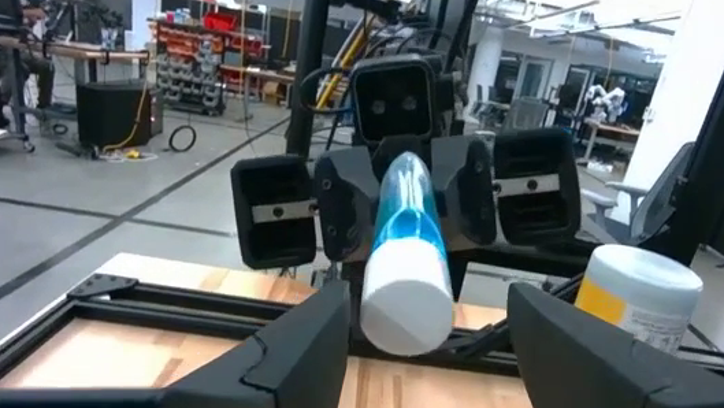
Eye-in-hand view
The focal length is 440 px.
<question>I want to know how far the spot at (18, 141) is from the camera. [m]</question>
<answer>3.86 m</answer>
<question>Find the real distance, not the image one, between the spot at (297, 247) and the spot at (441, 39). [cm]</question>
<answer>74 cm</answer>
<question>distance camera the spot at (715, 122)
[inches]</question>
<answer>18 in</answer>
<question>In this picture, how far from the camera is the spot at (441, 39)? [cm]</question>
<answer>88 cm</answer>
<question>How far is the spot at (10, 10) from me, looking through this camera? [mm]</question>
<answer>3271 mm</answer>
